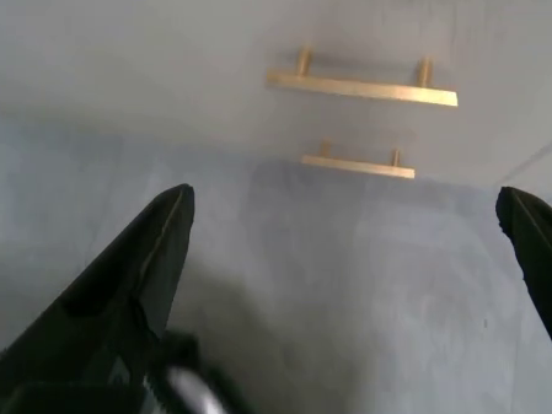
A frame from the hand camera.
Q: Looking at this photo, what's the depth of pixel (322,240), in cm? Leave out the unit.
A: 70.4
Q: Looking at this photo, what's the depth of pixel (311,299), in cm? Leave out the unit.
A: 68.5
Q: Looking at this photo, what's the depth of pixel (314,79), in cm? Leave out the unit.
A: 31.1
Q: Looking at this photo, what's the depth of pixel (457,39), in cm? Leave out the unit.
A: 23.2
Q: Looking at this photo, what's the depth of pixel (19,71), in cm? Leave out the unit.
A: 47.0
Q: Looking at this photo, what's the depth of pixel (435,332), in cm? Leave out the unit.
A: 62.8
